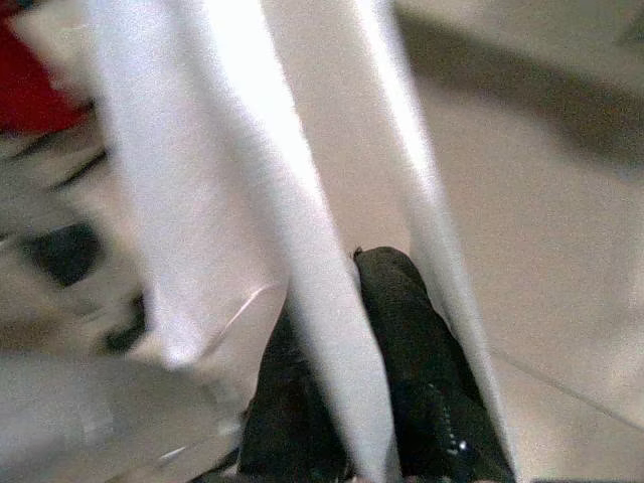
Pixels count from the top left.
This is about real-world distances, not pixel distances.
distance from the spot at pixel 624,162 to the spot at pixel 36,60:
1375 mm
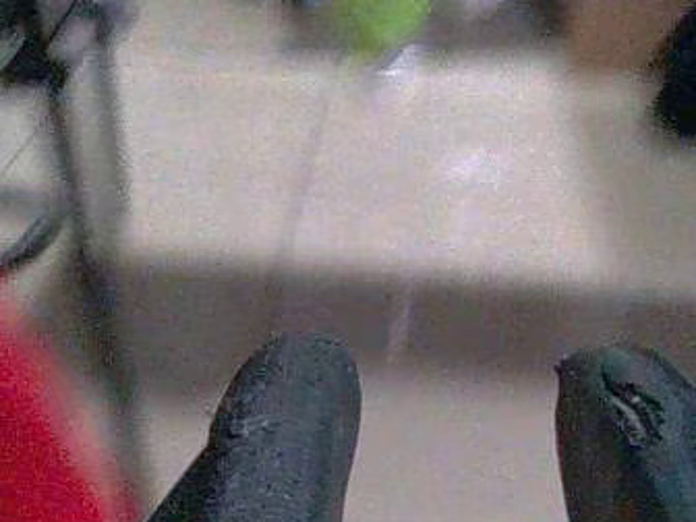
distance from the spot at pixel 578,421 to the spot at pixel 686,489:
22 mm
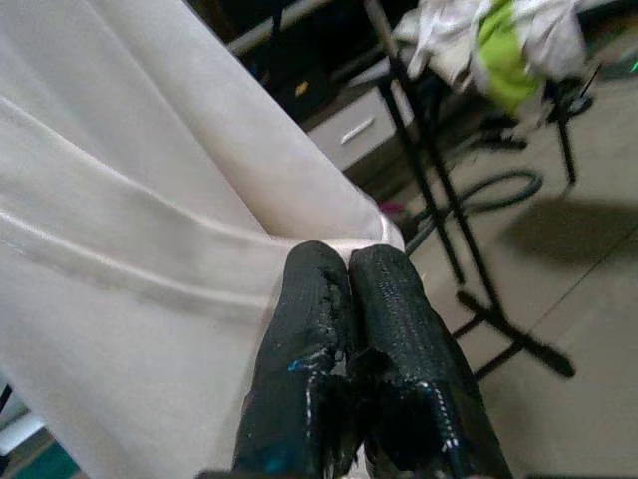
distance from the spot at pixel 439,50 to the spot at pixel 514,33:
162 mm
